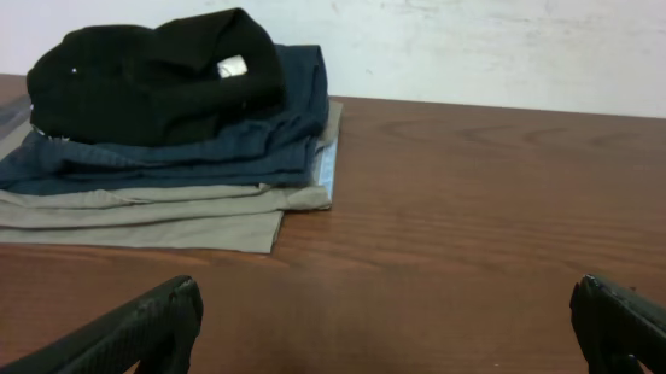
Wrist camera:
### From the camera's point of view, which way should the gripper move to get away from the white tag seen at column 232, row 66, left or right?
right

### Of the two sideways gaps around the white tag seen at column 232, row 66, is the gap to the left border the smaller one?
yes

